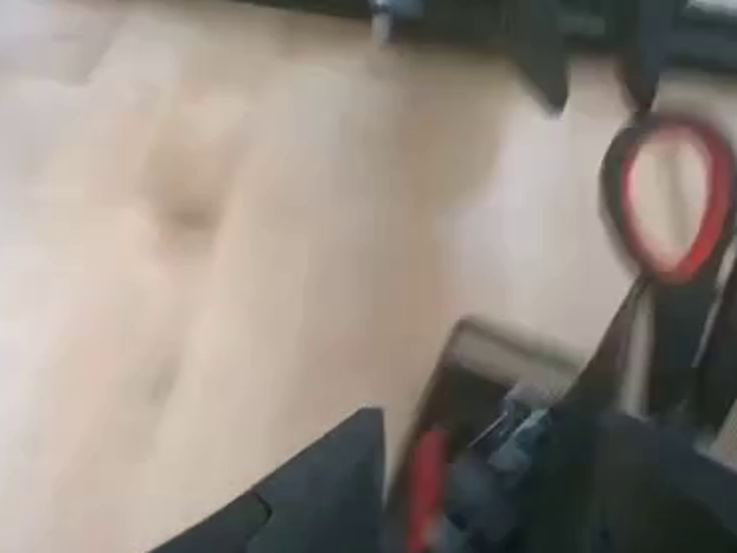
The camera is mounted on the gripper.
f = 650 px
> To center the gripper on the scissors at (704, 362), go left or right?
right
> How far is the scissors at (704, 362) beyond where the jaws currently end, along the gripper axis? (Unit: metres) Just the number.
0.083
